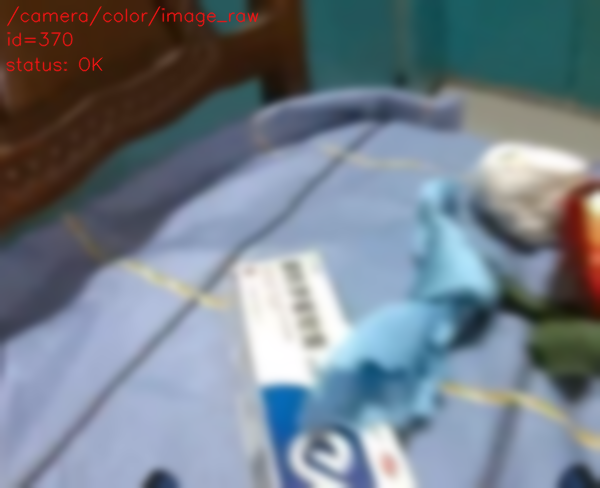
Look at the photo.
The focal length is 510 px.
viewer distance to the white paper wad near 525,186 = 24 cm
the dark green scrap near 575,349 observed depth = 17 cm
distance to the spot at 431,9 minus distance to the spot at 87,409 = 119 cm
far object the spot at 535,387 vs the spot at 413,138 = the spot at 413,138
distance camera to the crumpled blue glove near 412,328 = 18 cm
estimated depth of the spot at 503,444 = 16 cm
